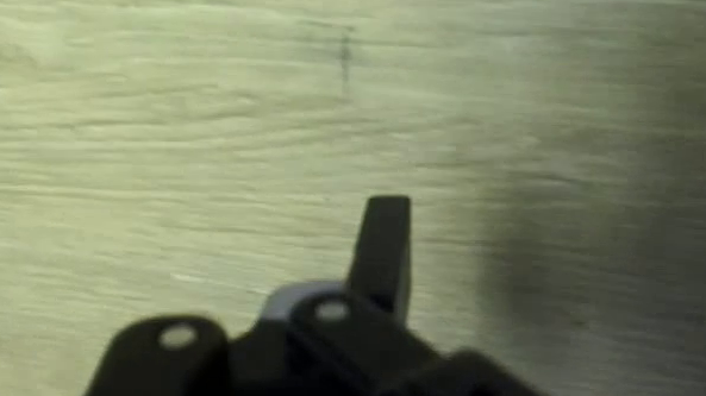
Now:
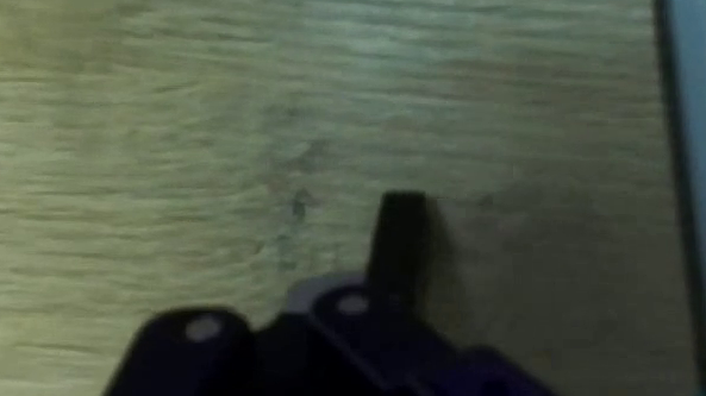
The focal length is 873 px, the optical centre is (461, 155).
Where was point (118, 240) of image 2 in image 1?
out of view
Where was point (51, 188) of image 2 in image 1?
out of view
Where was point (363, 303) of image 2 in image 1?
on the gripper
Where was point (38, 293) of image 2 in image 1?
out of view
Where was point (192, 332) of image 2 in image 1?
on the gripper
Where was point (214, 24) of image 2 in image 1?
out of view
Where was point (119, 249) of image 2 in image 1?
out of view
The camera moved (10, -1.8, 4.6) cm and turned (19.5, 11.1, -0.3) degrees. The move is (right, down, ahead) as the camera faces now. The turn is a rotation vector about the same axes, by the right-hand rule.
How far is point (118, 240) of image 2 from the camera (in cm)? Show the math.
In image 1: out of view, so can't triangulate
Depth ~ 16.8 cm
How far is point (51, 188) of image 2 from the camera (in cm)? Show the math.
In image 1: out of view, so can't triangulate
Depth ~ 16.9 cm
